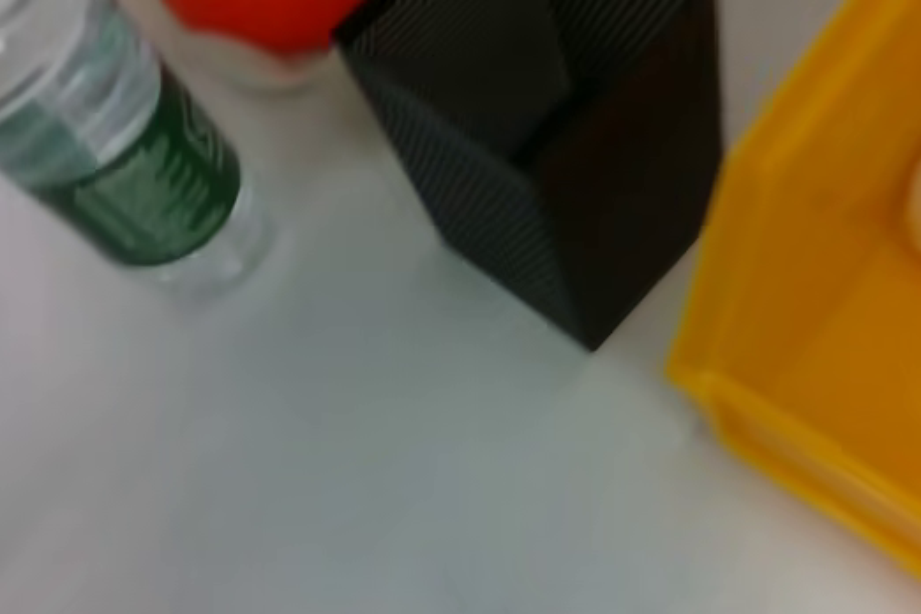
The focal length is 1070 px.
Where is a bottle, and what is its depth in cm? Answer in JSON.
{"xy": [94, 127], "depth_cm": 29.9}
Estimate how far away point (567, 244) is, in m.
0.287
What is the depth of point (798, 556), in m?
0.319
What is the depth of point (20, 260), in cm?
40.2
